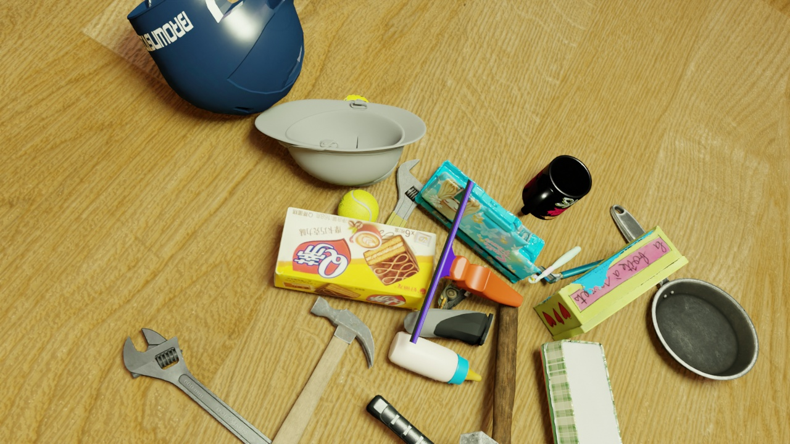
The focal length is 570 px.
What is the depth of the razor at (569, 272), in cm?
99.7
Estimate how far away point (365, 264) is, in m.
0.82
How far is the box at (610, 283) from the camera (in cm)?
92.4
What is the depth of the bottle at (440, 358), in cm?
85.0
